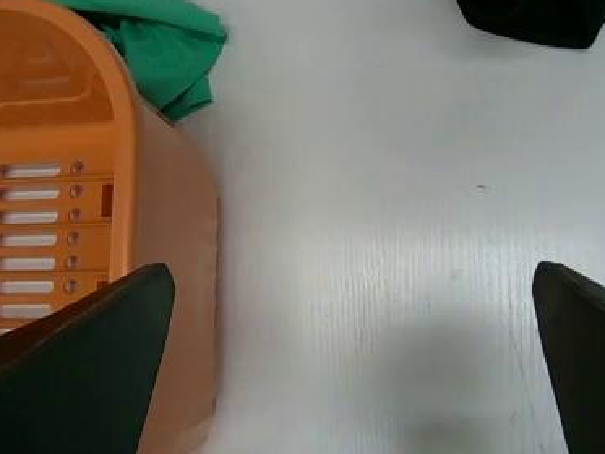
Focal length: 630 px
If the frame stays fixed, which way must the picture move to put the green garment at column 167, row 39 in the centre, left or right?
Right
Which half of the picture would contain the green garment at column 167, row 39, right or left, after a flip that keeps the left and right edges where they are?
Left
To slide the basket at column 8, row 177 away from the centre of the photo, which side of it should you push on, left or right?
Right
